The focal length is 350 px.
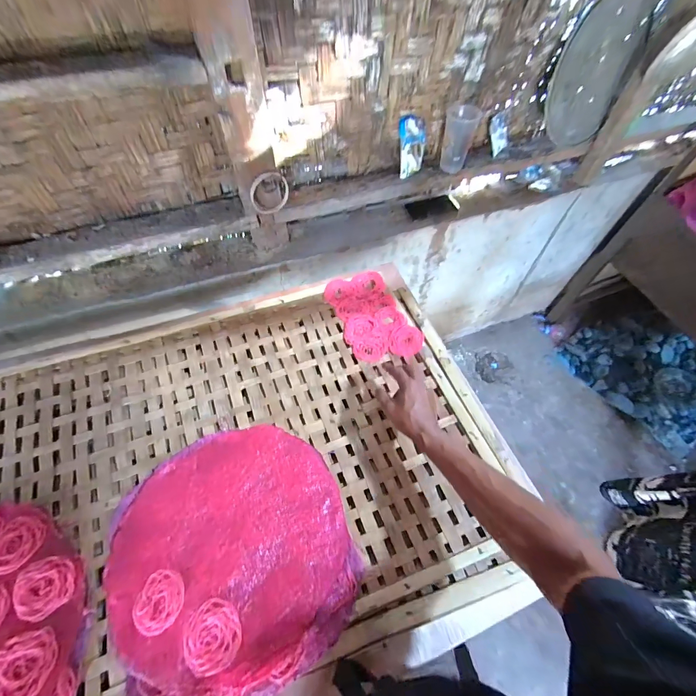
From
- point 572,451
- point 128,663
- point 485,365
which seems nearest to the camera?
point 128,663

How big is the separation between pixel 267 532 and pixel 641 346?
168.4 cm

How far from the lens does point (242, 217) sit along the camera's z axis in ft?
2.591

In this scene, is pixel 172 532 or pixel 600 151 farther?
pixel 600 151

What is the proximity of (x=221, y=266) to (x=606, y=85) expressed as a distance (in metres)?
1.064

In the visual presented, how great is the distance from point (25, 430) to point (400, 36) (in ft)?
3.280

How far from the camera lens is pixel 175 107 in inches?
24.94

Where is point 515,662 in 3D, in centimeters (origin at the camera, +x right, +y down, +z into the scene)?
(49.4, 92.6, 103.5)

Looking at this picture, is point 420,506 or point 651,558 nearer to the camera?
point 420,506

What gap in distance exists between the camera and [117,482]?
0.597m

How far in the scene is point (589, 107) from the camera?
91.7 cm

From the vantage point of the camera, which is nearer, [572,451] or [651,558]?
[651,558]

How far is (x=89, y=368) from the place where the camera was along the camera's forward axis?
688mm

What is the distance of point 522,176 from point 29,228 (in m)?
1.257

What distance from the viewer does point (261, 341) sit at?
0.747 m

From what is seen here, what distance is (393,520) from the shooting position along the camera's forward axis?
0.578m

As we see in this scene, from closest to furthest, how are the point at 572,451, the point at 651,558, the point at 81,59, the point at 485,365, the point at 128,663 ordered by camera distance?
1. the point at 128,663
2. the point at 81,59
3. the point at 651,558
4. the point at 572,451
5. the point at 485,365

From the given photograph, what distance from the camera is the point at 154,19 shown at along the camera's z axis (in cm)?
53.5

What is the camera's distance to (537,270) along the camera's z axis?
1.357 m

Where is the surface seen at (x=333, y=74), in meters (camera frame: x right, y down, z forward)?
(-0.028, -0.532, 0.683)

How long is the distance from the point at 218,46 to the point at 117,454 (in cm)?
68.1

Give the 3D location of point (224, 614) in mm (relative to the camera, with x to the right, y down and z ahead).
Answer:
(-173, 370, 489)

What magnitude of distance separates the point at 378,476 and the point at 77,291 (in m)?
0.755
